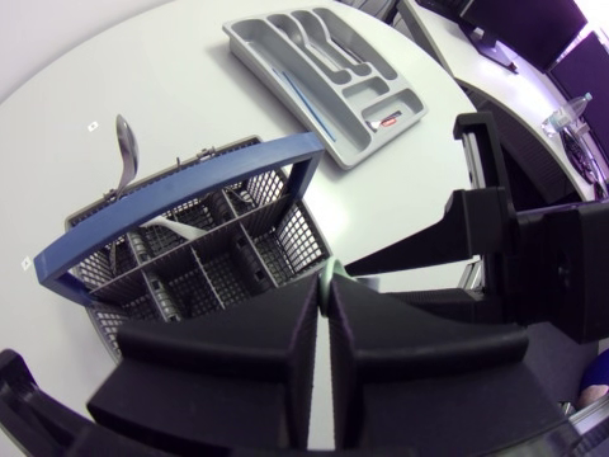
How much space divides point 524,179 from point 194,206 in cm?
244.9

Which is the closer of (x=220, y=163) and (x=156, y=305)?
(x=220, y=163)

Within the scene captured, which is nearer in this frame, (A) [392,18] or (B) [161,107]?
(B) [161,107]

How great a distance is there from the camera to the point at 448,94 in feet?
2.104

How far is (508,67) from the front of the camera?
959 millimetres

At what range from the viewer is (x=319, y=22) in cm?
50.7

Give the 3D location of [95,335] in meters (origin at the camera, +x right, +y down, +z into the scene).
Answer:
(-0.259, 0.137, 0.269)

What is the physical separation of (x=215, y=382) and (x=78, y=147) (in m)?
0.465

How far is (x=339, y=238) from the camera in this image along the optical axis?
0.407 meters

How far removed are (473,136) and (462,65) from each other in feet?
3.074

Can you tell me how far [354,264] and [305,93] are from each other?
1.415 ft

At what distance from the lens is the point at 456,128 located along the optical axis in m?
0.132

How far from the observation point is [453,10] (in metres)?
0.878

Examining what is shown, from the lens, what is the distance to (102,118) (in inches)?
13.97

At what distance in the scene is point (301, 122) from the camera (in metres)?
0.449

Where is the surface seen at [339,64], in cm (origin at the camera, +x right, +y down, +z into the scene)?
(7.1, -34.8, 53.7)

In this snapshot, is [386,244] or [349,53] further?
[349,53]

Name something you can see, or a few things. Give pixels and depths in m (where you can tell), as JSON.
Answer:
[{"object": "white drawer organizer", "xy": [388, 98], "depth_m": 0.497}, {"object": "blue handle", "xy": [183, 191], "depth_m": 0.143}, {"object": "loose metal spoon", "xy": [123, 137], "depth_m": 0.181}, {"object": "basket", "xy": [119, 272]}]
